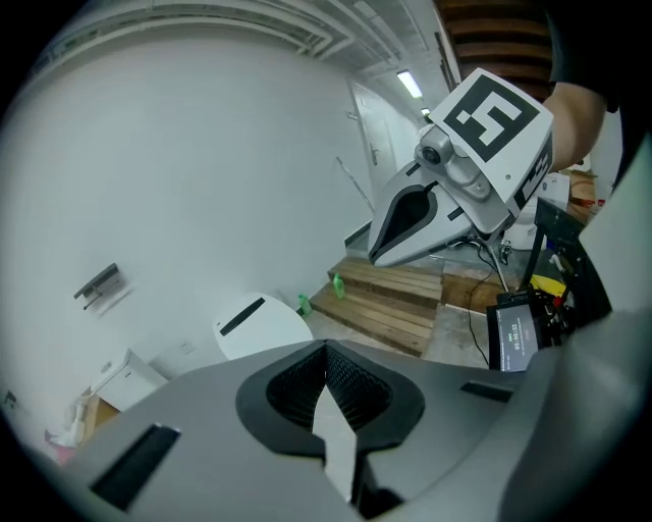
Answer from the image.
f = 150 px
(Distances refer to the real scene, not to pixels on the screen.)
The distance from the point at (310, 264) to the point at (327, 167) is 0.95 metres.
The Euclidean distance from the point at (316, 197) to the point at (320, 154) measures 0.43 metres.
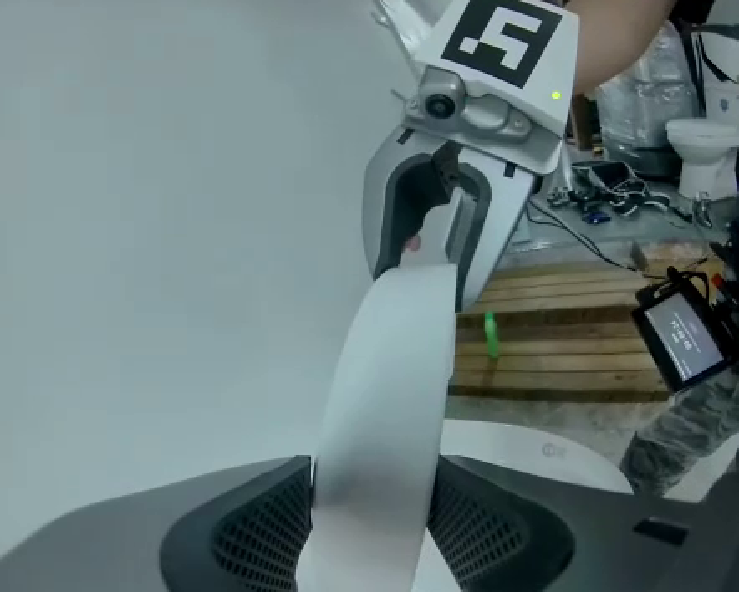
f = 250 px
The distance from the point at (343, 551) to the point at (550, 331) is 1.25 metres.
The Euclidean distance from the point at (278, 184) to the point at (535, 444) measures 0.80 metres.
